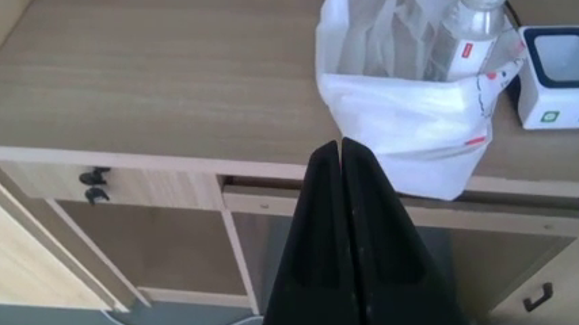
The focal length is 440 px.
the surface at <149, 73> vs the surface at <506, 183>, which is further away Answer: the surface at <149, 73>
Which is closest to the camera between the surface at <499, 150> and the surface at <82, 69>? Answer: the surface at <499, 150>
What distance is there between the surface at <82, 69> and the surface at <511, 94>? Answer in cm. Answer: 48.1cm
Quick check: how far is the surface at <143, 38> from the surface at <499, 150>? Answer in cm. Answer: 42.4cm
